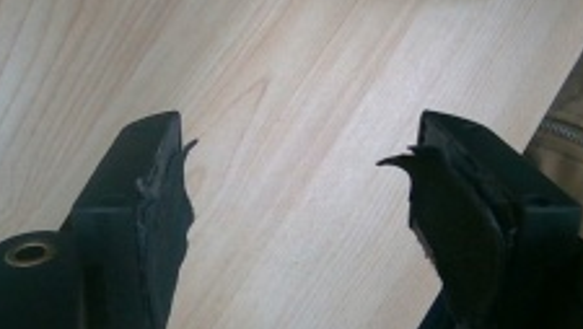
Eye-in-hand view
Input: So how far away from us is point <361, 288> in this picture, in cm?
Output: ~27.1 centimeters
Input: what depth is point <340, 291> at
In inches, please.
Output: ~10.6 inches
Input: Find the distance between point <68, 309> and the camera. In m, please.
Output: ~0.064 meters
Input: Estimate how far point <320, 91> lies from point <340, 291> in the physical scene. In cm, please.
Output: ~9.5 centimeters
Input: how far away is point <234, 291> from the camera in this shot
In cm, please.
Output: ~25.4 centimeters
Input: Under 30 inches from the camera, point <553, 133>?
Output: Yes
